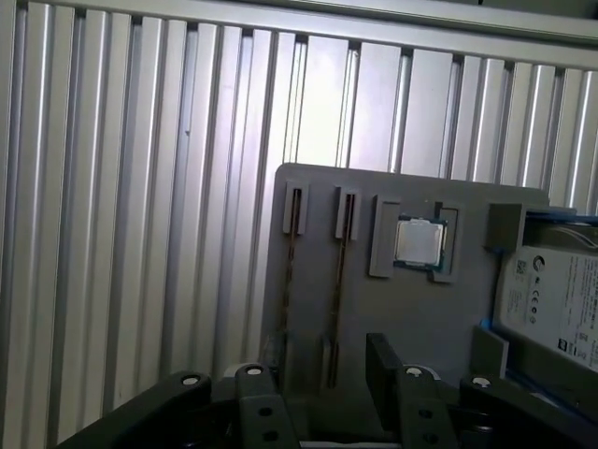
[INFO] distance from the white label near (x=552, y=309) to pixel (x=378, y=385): 0.153 m
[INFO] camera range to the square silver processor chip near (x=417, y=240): 0.263 m
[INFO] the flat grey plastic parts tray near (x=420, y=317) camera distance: 0.274 m
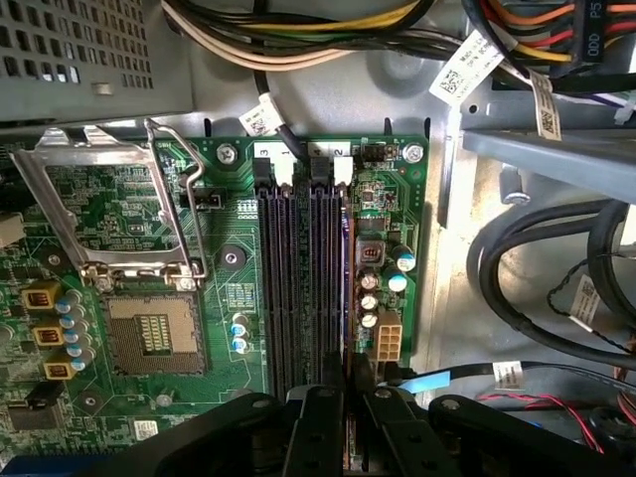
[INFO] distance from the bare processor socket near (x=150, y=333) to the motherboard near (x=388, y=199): 0.121 m
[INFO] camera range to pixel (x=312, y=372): 0.181 m
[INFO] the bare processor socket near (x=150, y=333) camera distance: 0.178 m
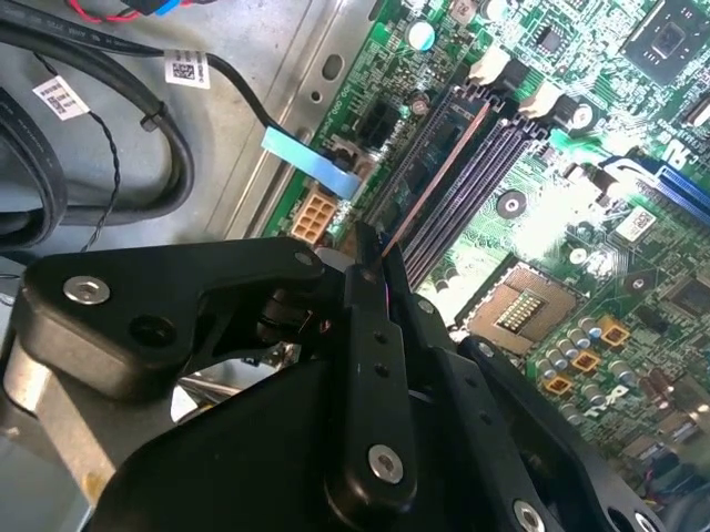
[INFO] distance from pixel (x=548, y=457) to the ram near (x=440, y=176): 0.101 m
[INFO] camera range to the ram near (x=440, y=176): 0.159 m
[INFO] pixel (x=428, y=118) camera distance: 0.151 m
